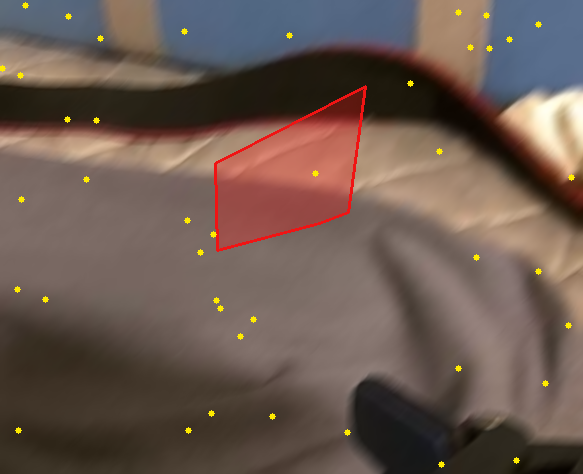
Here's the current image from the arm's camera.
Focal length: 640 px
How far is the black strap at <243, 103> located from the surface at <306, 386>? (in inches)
7.2 in
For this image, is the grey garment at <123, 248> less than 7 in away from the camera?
nope
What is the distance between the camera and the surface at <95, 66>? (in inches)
17.8 in
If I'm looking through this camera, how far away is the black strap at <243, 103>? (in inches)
14.6 in
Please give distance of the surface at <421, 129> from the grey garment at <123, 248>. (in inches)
7.1 in
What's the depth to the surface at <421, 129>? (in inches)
13.9 in
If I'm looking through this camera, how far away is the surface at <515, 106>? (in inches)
13.3 in
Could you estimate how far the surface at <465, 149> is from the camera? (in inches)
13.5 in
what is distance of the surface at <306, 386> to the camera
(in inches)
10.2 in
